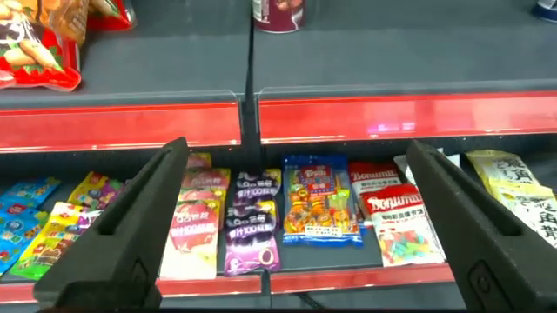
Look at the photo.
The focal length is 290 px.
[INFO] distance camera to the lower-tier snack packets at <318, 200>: 63.2 centimetres
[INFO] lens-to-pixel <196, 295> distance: 57.4 centimetres
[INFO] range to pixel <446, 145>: 74.9 centimetres
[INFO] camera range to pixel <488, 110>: 26.5 centimetres
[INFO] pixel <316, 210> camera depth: 61.4 centimetres
